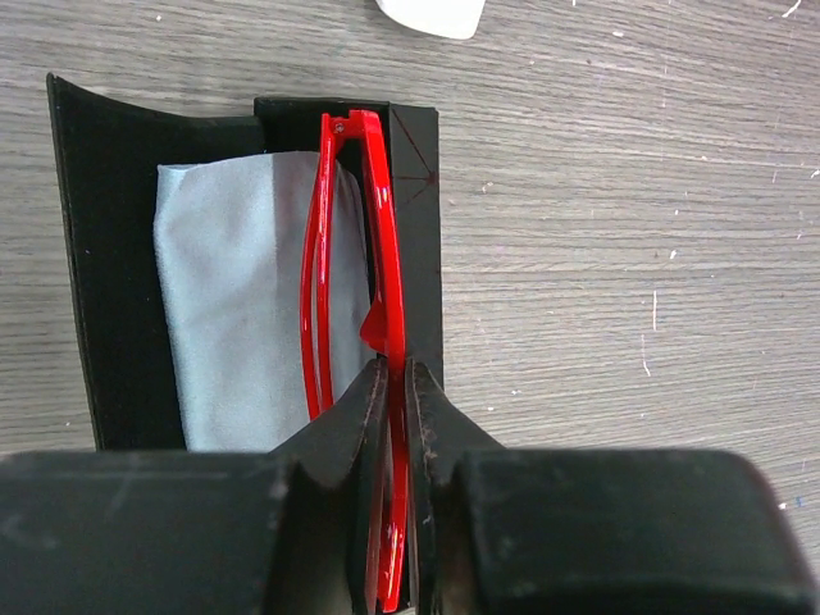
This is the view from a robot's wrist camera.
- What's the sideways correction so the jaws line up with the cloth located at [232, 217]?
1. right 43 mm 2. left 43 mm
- 2
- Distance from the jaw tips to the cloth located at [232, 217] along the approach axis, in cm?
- 2.2 cm
